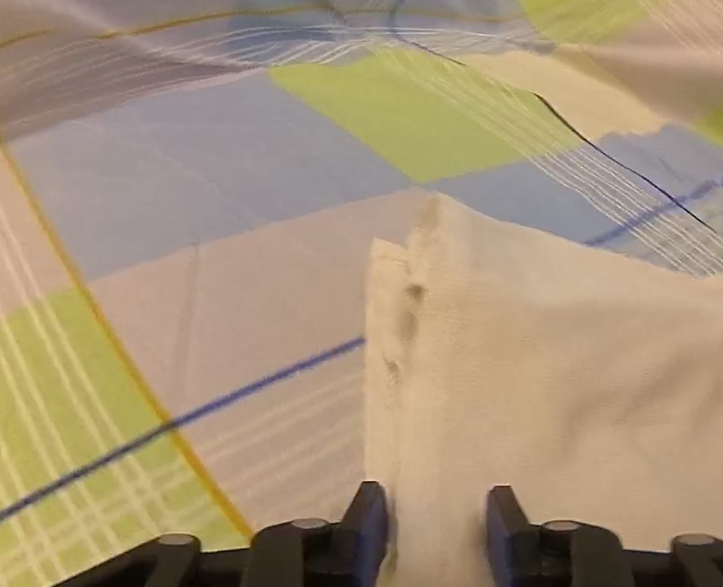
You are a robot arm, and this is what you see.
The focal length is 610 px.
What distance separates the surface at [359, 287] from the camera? Somewhere near 239 mm.
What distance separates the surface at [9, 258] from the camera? Somewhere near 213 mm.
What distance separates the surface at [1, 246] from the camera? Somewhere near 217 mm.
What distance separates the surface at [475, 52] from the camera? Somewhere near 484 mm.
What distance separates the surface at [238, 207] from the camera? Somewhere near 264 mm.
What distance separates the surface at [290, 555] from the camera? Somewhere near 86 mm.
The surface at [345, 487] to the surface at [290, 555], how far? Approximately 87 mm.
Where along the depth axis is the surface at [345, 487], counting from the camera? Somewhere near 171 mm.
